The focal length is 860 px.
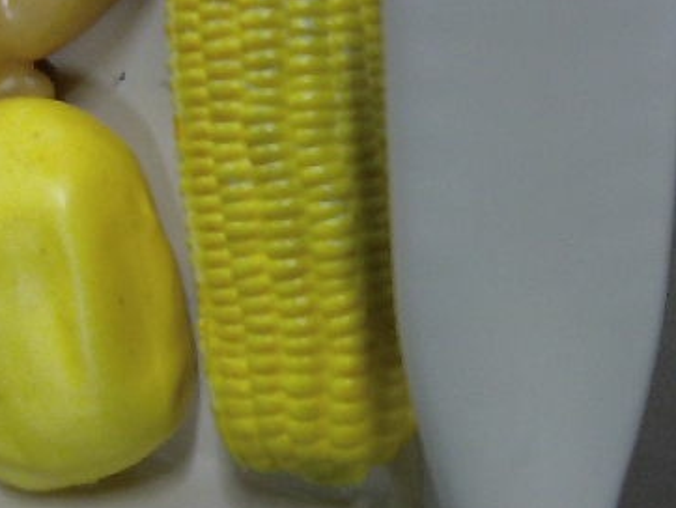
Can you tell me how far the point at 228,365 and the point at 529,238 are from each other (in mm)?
94

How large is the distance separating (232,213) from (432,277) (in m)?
0.077

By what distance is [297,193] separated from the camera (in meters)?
0.171

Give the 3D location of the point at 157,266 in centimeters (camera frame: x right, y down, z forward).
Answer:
(-4.2, 0.3, 21.0)

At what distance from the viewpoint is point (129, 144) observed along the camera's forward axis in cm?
23.1

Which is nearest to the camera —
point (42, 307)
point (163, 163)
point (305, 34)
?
point (305, 34)

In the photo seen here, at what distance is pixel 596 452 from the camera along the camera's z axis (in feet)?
0.355

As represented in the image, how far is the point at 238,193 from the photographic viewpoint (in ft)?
0.572

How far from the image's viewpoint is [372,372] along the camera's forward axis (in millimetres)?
175

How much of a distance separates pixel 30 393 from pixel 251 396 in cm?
5.0

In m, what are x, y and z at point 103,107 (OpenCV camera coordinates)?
(-0.061, -0.039, 0.234)

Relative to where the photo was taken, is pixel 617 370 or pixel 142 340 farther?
pixel 142 340

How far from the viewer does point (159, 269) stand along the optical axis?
21.0cm

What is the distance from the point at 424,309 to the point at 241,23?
0.085 metres

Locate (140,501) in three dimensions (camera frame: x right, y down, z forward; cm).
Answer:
(-4.6, 5.9, 21.8)

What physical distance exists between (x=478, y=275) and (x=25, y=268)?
0.400 feet

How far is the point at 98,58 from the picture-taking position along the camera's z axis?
0.233 m

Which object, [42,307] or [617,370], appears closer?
[617,370]

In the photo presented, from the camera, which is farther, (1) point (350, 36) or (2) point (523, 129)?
(1) point (350, 36)

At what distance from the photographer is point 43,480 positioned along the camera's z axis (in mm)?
208

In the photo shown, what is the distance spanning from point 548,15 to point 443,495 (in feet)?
0.207

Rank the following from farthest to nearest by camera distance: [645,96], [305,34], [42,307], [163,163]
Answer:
[163,163] → [42,307] → [305,34] → [645,96]

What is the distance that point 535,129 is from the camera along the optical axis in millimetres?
100
